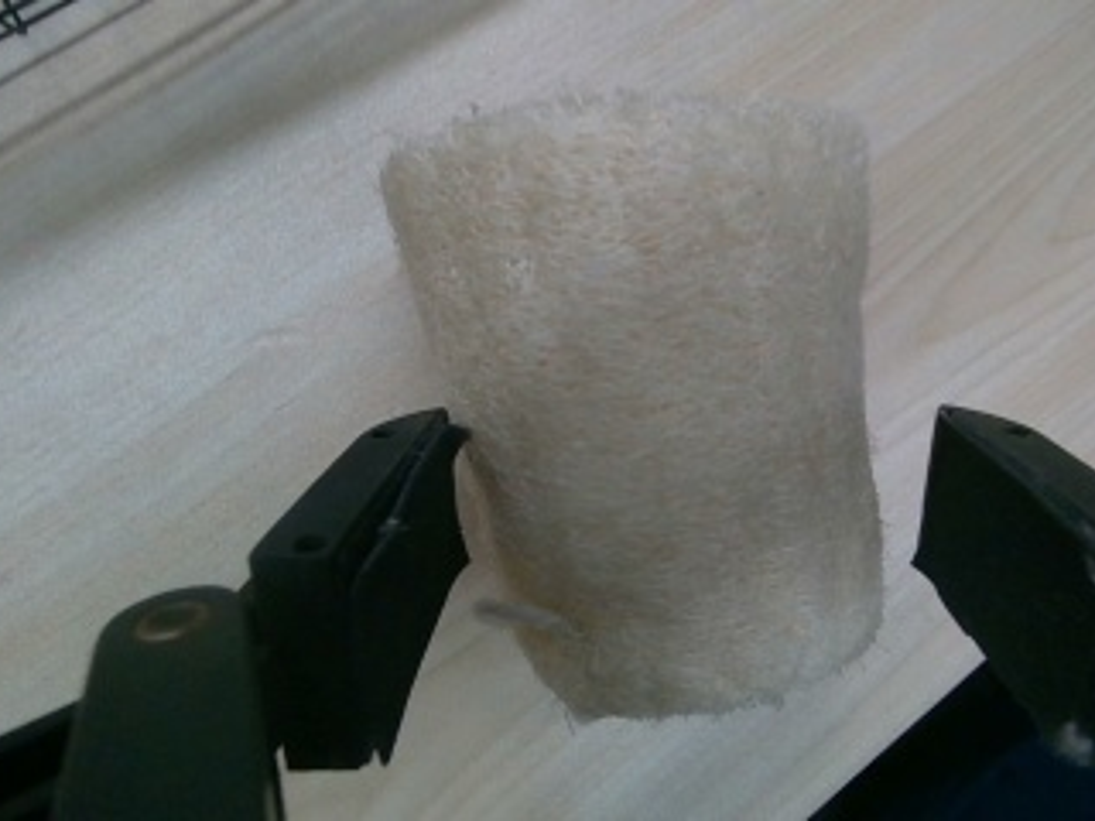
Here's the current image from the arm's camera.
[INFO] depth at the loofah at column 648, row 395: 8.1 cm
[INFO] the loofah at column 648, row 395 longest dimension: 7.2 cm
